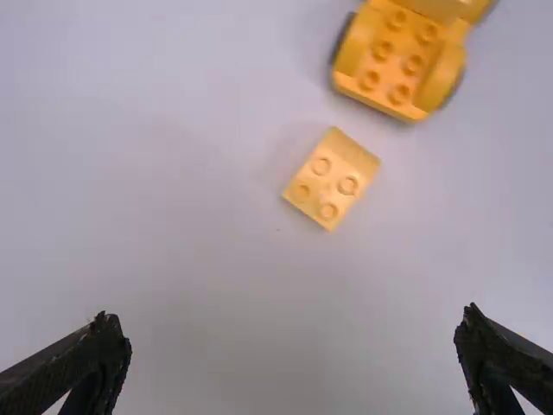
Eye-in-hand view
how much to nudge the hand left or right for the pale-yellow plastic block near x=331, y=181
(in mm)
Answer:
The TCP must translate sideways to align with the pale-yellow plastic block near x=331, y=181, by 23 mm right.
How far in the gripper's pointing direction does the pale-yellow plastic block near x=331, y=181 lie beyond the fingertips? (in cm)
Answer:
The pale-yellow plastic block near x=331, y=181 lies ahead of the gripper tips, along the gripper axis, by 8.5 cm.
